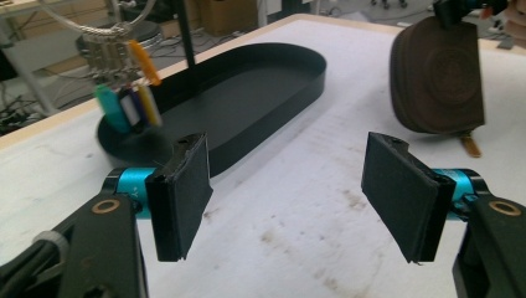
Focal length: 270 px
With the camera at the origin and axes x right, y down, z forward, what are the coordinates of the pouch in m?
(0.161, -0.062, 0.245)
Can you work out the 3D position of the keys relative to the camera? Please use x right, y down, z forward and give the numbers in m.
(-0.130, -0.053, 0.255)
